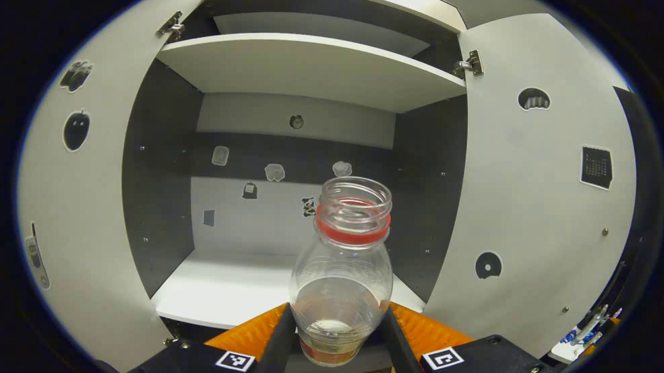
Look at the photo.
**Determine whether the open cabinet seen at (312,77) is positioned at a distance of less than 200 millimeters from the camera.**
no

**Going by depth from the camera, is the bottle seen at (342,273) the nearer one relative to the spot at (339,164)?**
yes

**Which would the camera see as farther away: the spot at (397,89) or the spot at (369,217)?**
the spot at (397,89)

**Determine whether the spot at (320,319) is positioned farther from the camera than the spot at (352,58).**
no

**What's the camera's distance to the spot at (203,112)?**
432 millimeters

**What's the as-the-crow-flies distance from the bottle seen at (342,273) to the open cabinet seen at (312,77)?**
393 millimeters

